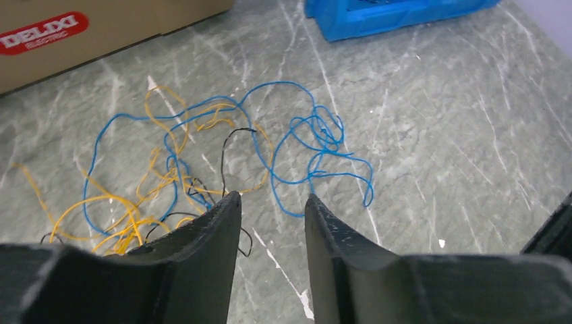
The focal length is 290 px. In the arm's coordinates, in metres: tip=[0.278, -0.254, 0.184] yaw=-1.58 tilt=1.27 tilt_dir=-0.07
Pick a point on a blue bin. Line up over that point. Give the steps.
Blue bin: pixel (348, 18)
Going straight down, the gripper lands at: (248, 238)
Gap right in the image: about 0.100 m
Gap up in the image: about 0.254 m
Image right, in the arm's axes = (cos(yaw), sin(yaw)) = (cos(-1.58), sin(-1.58)) = (-0.009, -1.000)
Image up, in the arm's axes = (-sin(yaw), cos(yaw)) = (1.000, -0.009)
Move = gap right * image right + gap up * image up = 0.100 * (-0.009, -1.000) + 0.254 * (1.000, -0.009) = (0.253, -0.102) m
Goal = tip + move = (0.278, -0.254) + (0.253, -0.102) = (0.531, -0.356) m
Length of the move = sqrt(0.253^2 + (-0.102)^2) = 0.273 m
Lined up to begin with (within 0.02 m)? 0.273 >= 0.02, so no
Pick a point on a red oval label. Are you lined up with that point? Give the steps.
Red oval label: pixel (40, 34)
Going straight down, the gripper lands at: (248, 238)
Gap right in the image: about -0.204 m
Gap up in the image: about 0.163 m
Image right, in the arm's axes = (cos(yaw), sin(yaw)) = (cos(-1.58), sin(-1.58)) = (-0.009, -1.000)
Image up, in the arm's axes = (-sin(yaw), cos(yaw)) = (1.000, -0.009)
Move = gap right * image right + gap up * image up = -0.204 * (-0.009, -1.000) + 0.163 * (1.000, -0.009) = (0.165, 0.203) m
Goal = tip + move = (0.278, -0.254) + (0.165, 0.203) = (0.443, -0.051) m
Length of the move = sqrt(0.165^2 + 0.203^2) = 0.262 m
Lined up (within 0.02 m)? 0.262 >= 0.02, so no
